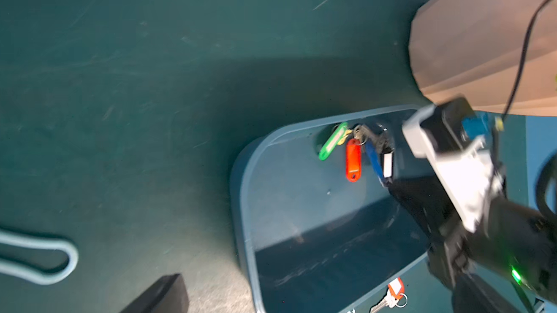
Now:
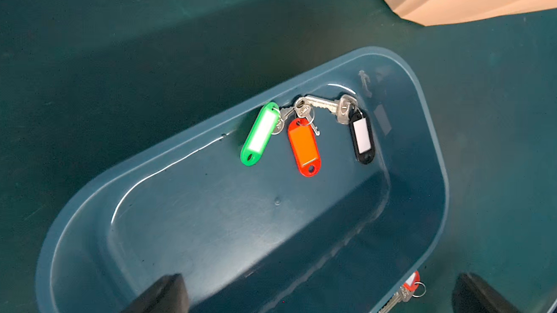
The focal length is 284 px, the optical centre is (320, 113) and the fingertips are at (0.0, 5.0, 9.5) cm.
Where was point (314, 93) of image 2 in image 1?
[367, 125]
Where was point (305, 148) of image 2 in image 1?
[353, 160]
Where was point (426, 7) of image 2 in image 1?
[444, 92]
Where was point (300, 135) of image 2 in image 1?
[353, 150]
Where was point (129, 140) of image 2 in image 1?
[260, 117]
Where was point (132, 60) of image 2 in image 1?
[273, 70]
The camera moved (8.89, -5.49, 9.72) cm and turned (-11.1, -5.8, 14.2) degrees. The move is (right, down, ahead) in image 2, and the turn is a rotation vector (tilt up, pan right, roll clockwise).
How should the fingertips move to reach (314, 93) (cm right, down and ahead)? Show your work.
In image 1: (367, 125)
Lens distortion: small
With the camera's turn undone = (367, 125) rotated by (11.1, 5.8, -14.2) degrees = (392, 54)
Parallax in x = 392 - 314 = 78 px
Pixels from centre = 392 - 320 = 72 px
Depth = (focal length * move right - pixels from centre * move ahead) / parallax = (284 * 8.89 - 72 * 9.72) / 78 = (2524.76 - 699.84) / 78 = 1824.92 / 78 = 23.4 cm
Right of the camera = (x - centre x) * depth / focal length = (314 - 320) * 23.4 / 284 = -0.5 cm
Down from the camera = (y - centre y) * depth / focal length = (93 - 113) * 23.4 / 284 = -1.6 cm
From the fingertips = (right, down, depth) - fingertips = (-0.5, -1.6, 23.4) - (0.0, 5.0, 9.5) = (-0.5, -6.6, 13.9) cm
Between the fingers? no
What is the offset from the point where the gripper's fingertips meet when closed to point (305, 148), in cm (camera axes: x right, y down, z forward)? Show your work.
In image 1: (353, 160)
Lens distortion: small
With the camera's turn undone = (353, 160) rotated by (11.1, 5.8, -14.2) degrees = (386, 92)
Parallax in x = 386 - 305 = 81 px
Pixels from centre = 386 - 320 = 66 px
Depth = (focal length * move right - pixels from centre * move ahead) / parallax = (284 * 8.89 - 66 * 9.72) / 81 = (2524.76 - 641.52) / 81 = 1883.24 / 81 = 23.2 cm
Right of the camera ~ -1.2 cm
Down from the camera ~ 2.7 cm
From the fingertips = (right, down, depth) - fingertips = (-1.2, 2.7, 23.2) - (0.0, 5.0, 9.5) = (-1.2, -2.3, 13.7) cm
Between the fingers? no
